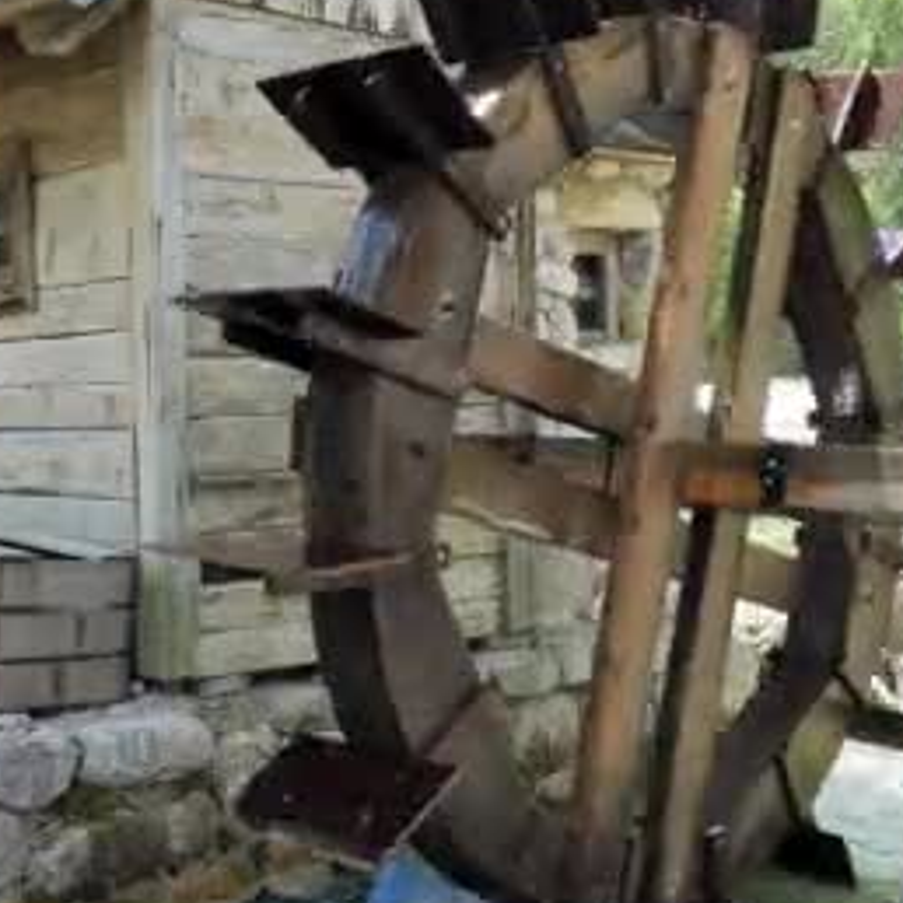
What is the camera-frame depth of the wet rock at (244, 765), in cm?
508.2
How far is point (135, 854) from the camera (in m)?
4.777
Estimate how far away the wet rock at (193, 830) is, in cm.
494.3
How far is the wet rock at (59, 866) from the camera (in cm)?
463.3
